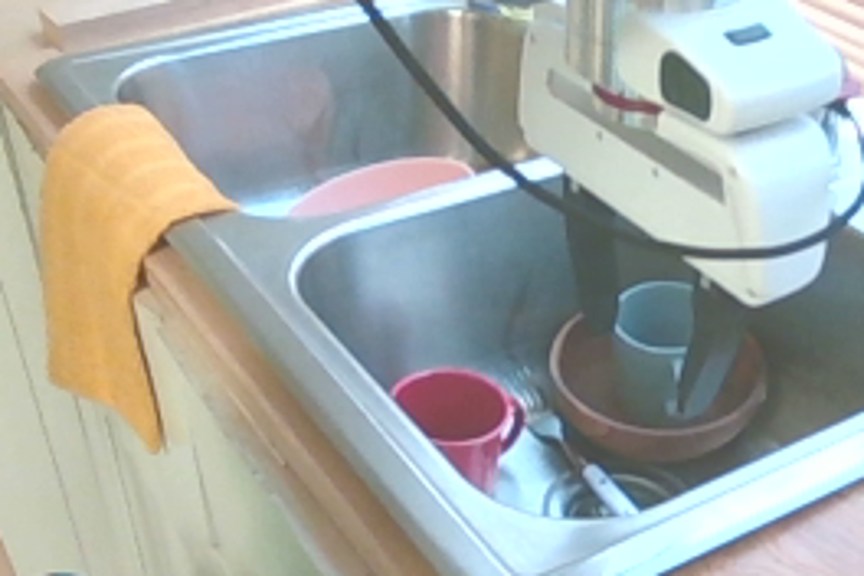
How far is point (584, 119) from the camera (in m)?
0.625
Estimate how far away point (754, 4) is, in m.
0.539
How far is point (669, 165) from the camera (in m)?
0.577
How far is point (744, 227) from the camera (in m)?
0.543
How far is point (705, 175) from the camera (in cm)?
56.1
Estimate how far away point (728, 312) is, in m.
0.606
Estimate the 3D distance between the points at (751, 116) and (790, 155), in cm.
2.8
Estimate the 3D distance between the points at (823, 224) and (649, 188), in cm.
8.8
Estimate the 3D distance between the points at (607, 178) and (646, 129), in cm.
4.4
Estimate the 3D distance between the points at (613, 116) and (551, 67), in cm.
5.4
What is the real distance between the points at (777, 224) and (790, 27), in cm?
8.2
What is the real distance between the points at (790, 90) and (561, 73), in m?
0.154
